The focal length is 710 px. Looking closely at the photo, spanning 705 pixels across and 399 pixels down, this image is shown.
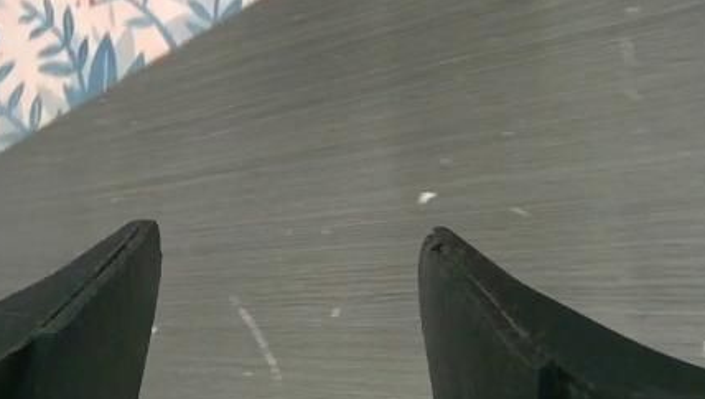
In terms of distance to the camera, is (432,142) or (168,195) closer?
(432,142)

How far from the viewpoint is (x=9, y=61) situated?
21.7cm

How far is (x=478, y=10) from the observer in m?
0.47

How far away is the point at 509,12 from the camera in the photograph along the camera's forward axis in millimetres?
464

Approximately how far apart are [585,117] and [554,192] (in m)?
0.05

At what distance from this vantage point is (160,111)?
0.63 meters

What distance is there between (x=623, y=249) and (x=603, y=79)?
0.10m

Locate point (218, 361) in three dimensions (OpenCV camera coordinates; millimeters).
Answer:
(-107, 128, 566)

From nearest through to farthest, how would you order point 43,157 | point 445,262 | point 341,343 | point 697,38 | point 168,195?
point 445,262, point 697,38, point 341,343, point 168,195, point 43,157

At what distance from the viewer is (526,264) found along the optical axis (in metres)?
0.45

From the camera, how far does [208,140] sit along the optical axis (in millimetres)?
592

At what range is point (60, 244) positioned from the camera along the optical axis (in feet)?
2.25

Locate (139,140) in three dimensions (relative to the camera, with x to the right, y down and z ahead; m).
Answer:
(-0.195, -0.054, 0.637)

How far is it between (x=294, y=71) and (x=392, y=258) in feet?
0.55

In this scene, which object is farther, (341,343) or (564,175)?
(341,343)

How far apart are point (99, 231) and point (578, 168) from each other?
1.423ft

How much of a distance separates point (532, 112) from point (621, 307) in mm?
126

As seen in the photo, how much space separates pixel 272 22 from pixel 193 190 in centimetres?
15.5

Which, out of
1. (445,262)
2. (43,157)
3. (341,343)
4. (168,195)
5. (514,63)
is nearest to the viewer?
(445,262)

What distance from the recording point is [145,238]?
0.441 ft

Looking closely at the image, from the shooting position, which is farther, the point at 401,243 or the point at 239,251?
the point at 239,251

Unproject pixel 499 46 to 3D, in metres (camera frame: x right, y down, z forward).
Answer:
(0.095, -0.099, 0.466)

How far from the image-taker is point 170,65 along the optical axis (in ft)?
2.05
